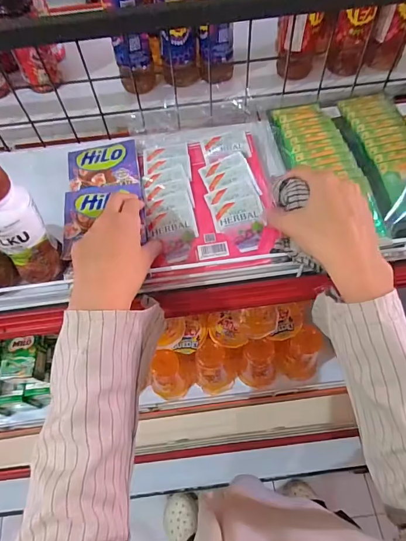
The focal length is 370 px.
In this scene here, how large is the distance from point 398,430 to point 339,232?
16.8 centimetres

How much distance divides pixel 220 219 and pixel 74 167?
20.1 cm

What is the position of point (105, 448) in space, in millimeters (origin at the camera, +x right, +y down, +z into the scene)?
(-76, 139, 290)

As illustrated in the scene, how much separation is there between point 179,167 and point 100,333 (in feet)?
0.839

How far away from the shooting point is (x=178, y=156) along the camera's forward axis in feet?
1.565

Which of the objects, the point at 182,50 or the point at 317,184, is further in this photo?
the point at 182,50

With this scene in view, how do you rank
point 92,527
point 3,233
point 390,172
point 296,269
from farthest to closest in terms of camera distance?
1. point 390,172
2. point 296,269
3. point 3,233
4. point 92,527

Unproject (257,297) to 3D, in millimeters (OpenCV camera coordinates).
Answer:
(60, 30, 406)

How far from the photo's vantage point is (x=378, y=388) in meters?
0.308

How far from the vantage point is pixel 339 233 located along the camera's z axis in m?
0.313

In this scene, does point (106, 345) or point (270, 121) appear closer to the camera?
point (106, 345)

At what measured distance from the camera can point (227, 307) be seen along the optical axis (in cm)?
40.8

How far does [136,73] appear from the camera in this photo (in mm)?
532

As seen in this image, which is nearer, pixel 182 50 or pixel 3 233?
pixel 3 233

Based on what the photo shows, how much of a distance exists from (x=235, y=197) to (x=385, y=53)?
344 mm

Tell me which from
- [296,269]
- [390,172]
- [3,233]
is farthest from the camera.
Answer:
[390,172]

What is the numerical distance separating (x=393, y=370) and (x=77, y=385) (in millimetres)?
251

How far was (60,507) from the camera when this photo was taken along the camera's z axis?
0.275 m

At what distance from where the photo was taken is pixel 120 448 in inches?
12.24

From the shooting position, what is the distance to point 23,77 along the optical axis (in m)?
0.553

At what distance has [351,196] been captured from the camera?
33.6 centimetres

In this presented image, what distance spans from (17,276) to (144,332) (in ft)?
0.516

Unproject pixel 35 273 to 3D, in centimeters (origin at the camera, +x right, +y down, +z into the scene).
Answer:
(-17.2, 0.3, 38.2)
